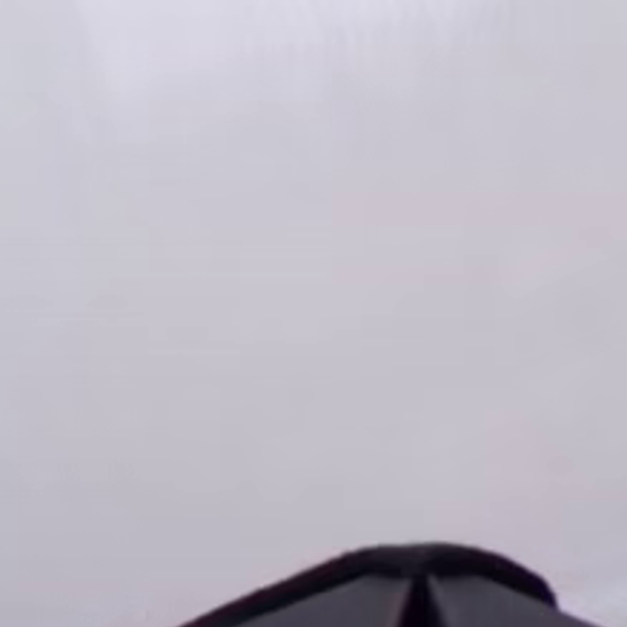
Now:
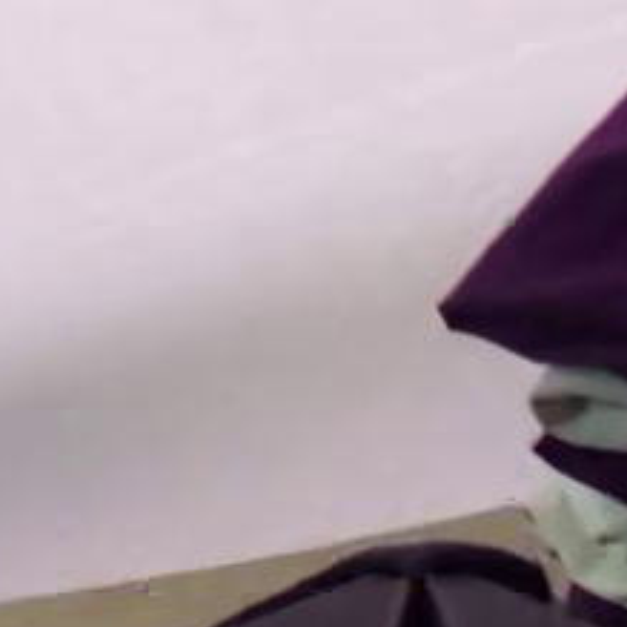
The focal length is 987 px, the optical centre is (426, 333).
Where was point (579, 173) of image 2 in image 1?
out of view
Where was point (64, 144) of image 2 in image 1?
out of view
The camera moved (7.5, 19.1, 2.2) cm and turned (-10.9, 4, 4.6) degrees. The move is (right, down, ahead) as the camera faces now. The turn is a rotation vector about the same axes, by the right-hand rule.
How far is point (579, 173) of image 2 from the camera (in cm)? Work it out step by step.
Same point in image 1: out of view, so can't triangulate
Estimated depth ~ 29.5 cm
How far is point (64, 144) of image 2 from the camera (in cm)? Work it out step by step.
Same point in image 1: out of view, so can't triangulate
Estimated depth ~ 48.8 cm
